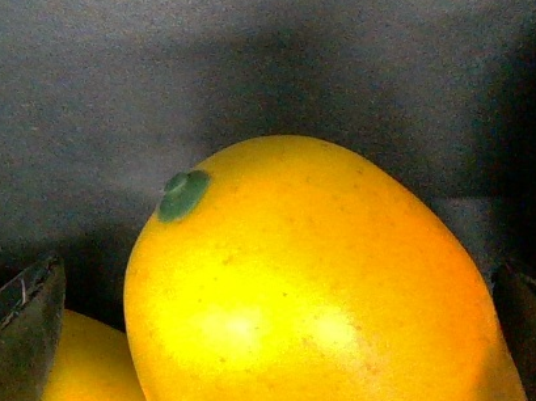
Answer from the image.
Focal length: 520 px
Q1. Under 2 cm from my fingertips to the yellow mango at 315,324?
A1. no

